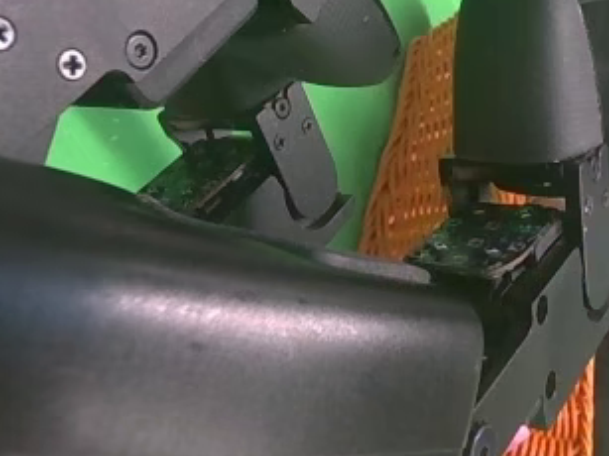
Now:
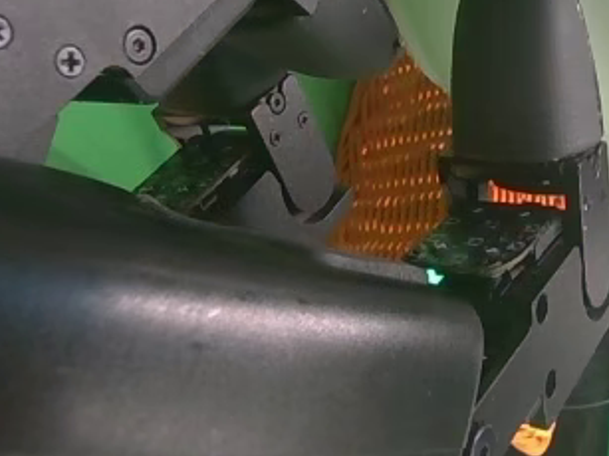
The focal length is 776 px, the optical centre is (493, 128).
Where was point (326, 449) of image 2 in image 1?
on the gripper
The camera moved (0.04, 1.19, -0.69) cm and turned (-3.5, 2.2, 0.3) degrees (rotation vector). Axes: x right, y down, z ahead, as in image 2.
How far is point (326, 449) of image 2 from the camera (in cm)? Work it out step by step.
In image 1: it moves with the camera, so can't triangulate
Estimated depth ~ 8.7 cm
